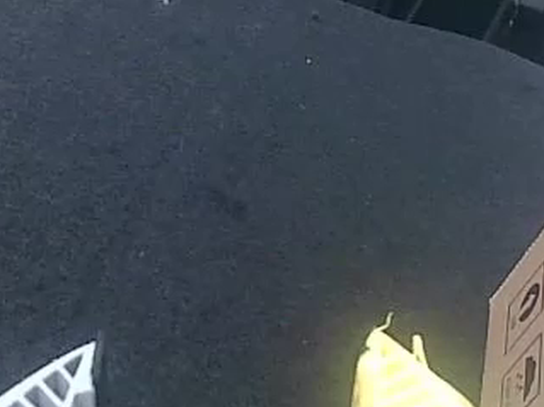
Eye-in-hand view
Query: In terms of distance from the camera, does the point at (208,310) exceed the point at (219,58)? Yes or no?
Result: no
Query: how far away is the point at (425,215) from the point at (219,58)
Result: roughly 14.8 cm
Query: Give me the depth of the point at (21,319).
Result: Estimated at 28.2 cm.
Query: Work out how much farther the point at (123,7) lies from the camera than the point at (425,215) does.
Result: Around 6.7 cm, I think.
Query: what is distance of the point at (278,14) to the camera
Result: 50.2 cm from the camera.
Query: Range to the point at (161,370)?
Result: Around 28.5 cm.
